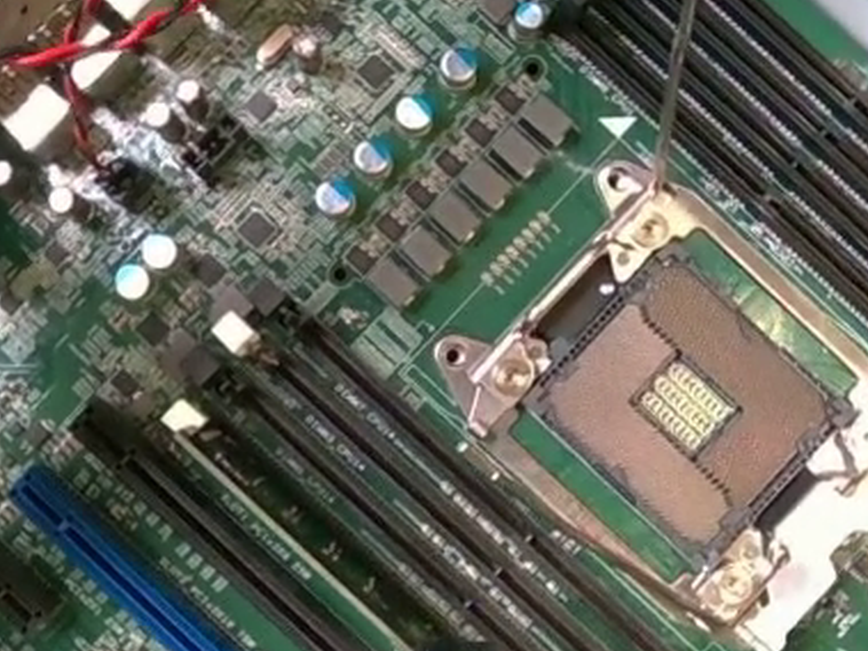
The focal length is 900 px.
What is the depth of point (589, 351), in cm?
20.9
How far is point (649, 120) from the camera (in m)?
0.212
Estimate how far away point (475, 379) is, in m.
0.206
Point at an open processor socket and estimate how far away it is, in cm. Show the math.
Pixel: (692, 395)
Edges: (575, 532), (802, 289)
Size in pixels = sqrt((802 - 575)^2 + (532 - 289)^2) = 333 px
Physical size: about 7.8 cm
Depth = focal length * physical size / size in pixels = 900 * 7.8 / 333 = 21.1 cm
